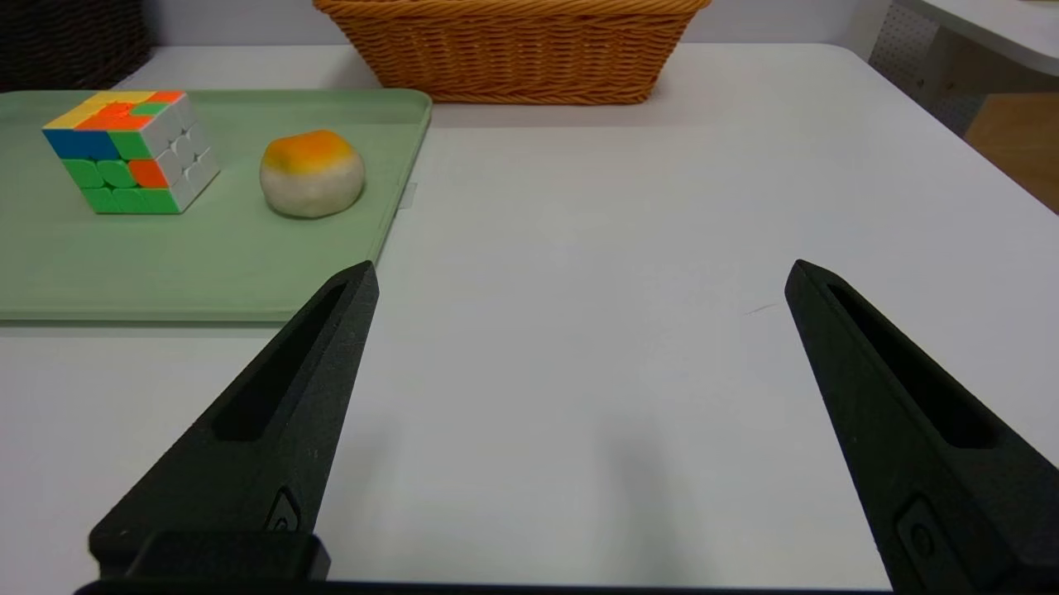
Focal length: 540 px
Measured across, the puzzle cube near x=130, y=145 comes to 0.078 metres.
